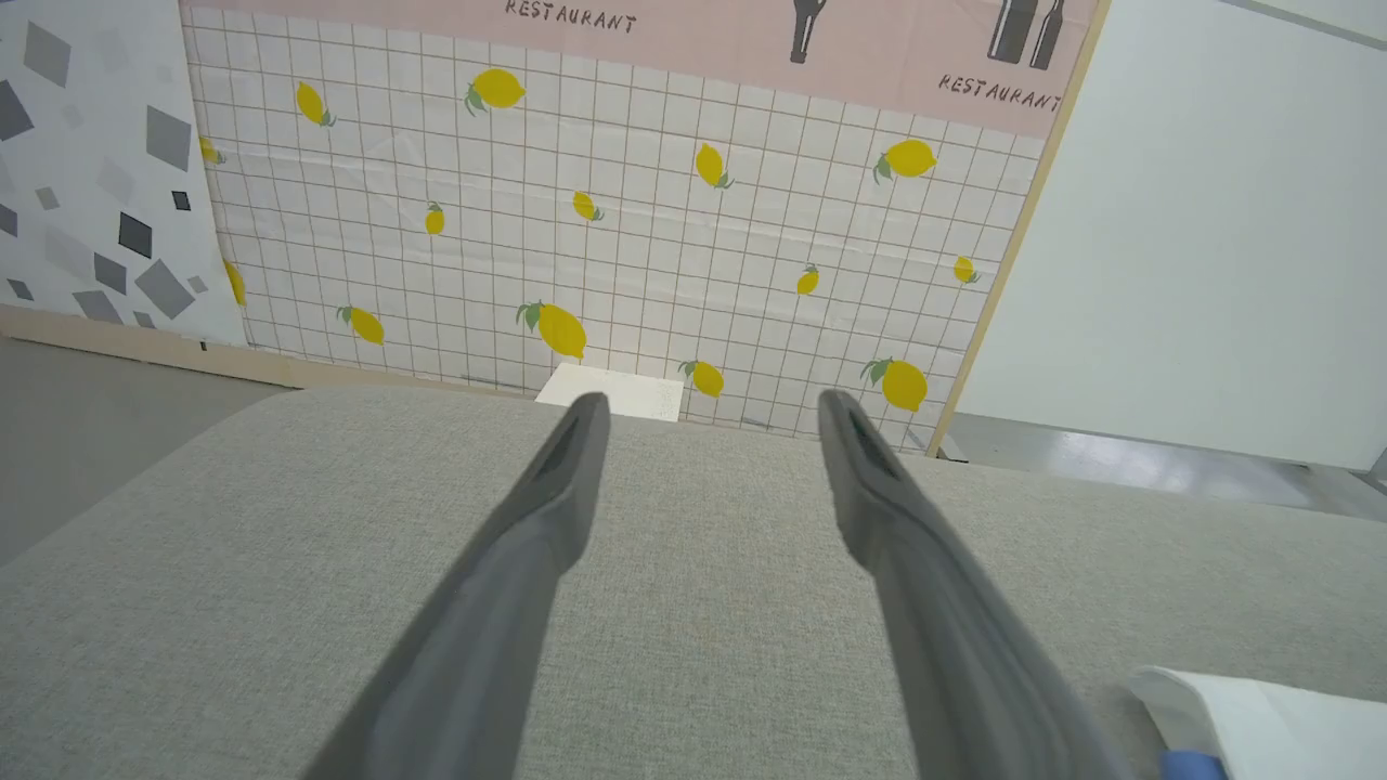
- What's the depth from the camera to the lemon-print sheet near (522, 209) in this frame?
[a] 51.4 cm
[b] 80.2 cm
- [b] 80.2 cm
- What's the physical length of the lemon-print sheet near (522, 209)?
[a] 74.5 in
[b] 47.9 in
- [b] 47.9 in
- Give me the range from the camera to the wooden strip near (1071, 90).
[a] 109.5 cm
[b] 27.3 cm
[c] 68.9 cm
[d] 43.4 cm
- [c] 68.9 cm
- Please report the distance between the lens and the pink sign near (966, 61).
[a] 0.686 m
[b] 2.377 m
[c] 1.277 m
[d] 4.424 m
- [a] 0.686 m
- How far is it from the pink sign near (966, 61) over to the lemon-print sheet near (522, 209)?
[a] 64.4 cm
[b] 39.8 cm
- [a] 64.4 cm
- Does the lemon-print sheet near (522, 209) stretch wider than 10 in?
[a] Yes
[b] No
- [a] Yes
